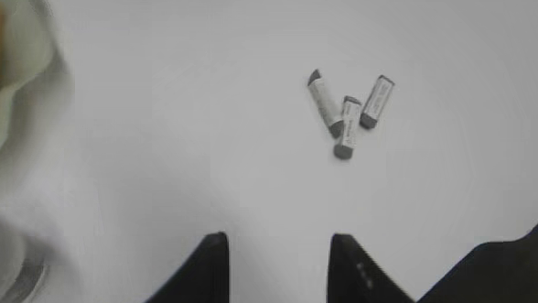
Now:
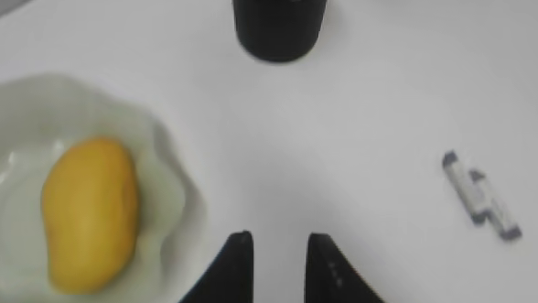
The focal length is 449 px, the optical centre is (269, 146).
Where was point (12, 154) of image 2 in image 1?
out of view
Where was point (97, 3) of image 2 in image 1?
out of view
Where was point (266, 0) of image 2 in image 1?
out of view
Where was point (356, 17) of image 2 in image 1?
out of view
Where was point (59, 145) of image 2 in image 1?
out of view
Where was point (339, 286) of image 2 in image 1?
on the gripper
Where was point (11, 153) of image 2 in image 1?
out of view
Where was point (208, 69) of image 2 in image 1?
out of view
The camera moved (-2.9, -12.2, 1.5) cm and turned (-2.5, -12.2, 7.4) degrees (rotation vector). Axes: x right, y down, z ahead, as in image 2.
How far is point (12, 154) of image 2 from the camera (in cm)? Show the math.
Same point in image 1: out of view, so can't triangulate
Estimated depth ~ 36.4 cm
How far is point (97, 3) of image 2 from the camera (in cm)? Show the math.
Same point in image 1: out of view, so can't triangulate
Estimated depth ~ 43.0 cm
